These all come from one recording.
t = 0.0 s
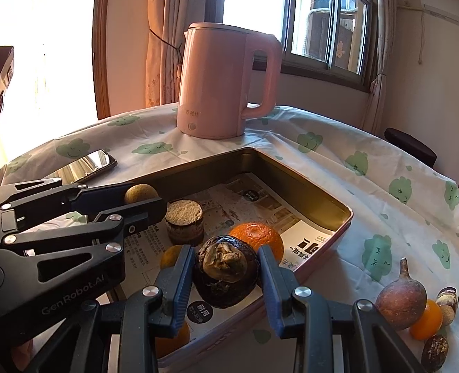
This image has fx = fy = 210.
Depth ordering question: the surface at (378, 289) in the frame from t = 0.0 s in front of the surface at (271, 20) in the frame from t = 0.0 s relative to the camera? Yes
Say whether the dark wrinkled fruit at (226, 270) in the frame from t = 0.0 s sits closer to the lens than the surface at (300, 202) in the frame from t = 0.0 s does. Yes
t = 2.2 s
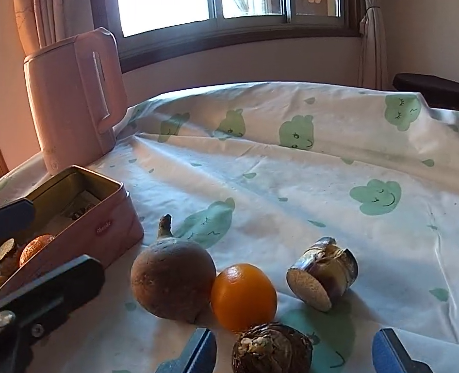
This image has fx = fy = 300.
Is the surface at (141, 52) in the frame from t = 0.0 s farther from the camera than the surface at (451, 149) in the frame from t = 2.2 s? Yes
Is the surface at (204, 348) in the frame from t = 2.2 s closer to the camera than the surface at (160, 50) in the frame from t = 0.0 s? Yes
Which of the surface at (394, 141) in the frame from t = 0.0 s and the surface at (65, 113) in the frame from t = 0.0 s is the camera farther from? The surface at (394, 141) in the frame from t = 0.0 s
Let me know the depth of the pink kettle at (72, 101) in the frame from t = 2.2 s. About 41.4cm
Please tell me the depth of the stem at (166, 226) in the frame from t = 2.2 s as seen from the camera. About 17.5cm
